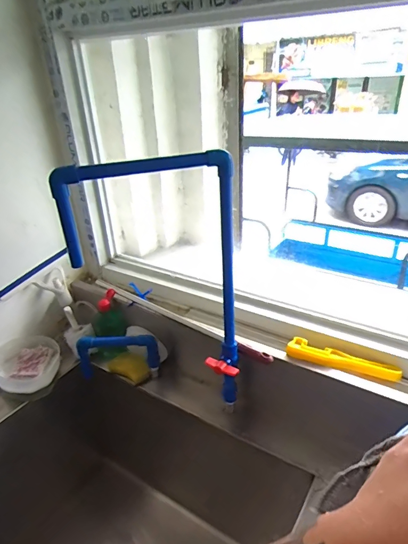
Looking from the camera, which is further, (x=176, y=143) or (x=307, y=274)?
(x=307, y=274)

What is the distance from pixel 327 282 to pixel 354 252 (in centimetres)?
144.7

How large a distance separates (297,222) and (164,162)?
7.241 feet

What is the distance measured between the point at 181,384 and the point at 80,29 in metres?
0.799

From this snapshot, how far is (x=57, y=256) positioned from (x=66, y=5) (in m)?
0.525

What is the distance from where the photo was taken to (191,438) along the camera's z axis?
1.079 m

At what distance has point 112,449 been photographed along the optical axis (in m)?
1.032

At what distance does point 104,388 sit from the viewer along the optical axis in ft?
3.258

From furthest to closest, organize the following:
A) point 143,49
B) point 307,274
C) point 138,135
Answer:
1. point 307,274
2. point 138,135
3. point 143,49

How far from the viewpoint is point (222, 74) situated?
3.546 feet

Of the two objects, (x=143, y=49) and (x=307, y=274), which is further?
(x=307, y=274)

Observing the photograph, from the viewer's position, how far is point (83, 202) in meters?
0.954

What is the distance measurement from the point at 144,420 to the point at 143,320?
1.094 ft

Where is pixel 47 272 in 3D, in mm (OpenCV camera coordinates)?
(-377, 2, 925)

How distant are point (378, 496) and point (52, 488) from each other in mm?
946

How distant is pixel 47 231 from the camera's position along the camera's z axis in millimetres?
921

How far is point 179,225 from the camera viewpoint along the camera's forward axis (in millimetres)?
1231

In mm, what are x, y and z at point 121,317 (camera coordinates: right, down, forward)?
(-194, 108, 906)

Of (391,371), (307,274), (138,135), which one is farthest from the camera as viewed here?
(307,274)

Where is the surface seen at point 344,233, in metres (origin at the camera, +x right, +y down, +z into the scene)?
(0.927, -0.252, 2.535)

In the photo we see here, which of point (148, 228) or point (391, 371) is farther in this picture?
point (148, 228)

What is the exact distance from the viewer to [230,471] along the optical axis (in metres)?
1.073

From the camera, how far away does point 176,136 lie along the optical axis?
1.103 metres
